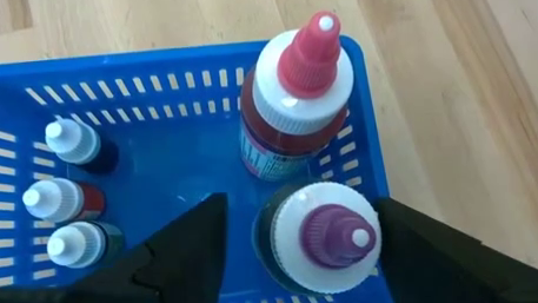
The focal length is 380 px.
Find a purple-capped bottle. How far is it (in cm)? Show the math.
Pixel: (317, 232)
Endpoints: (310, 184), (324, 293)
Span in pixels = √((324 - 310)² + (293 - 184)²) = 110 px
Real span ≈ 2.6 cm
Distance from the camera = focal length · real span / span in pixels = 380 · 2.6 / 110 = 9.0 cm
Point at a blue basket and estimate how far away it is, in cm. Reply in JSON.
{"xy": [158, 98], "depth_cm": 16.8}
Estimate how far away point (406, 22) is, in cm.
22.1
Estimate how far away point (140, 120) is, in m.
0.184
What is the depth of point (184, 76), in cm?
15.5
